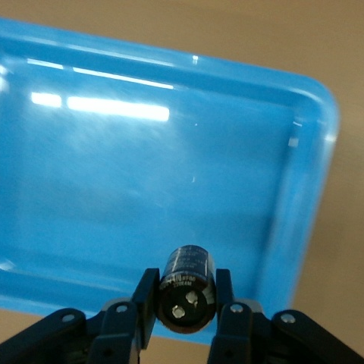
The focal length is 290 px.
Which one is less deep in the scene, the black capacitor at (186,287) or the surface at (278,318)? I'd say the surface at (278,318).
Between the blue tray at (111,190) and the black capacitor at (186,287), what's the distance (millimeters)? It comes to 182mm.
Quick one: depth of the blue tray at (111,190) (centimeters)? Its depth is about 29.7cm.
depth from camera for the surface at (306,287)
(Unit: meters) Approximately 0.300m.
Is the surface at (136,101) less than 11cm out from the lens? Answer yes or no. no
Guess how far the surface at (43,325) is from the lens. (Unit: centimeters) It's about 10.8cm away.
